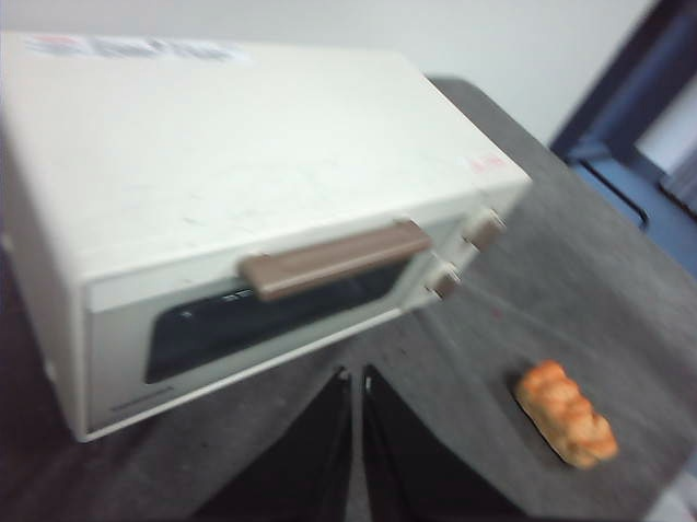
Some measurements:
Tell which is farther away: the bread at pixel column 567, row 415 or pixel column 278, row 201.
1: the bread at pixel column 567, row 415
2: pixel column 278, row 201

1

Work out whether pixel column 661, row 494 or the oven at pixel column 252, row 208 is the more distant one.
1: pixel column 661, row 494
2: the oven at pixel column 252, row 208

1

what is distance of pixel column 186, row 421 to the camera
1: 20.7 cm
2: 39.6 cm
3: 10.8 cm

2

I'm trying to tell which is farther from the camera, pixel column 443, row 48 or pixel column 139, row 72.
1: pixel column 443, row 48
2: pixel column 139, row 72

1

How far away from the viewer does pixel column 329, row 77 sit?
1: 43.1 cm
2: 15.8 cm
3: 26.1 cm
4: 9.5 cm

1

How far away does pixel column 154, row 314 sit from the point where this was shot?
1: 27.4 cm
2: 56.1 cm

1

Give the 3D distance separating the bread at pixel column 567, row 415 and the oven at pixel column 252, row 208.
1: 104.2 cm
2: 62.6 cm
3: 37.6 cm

3

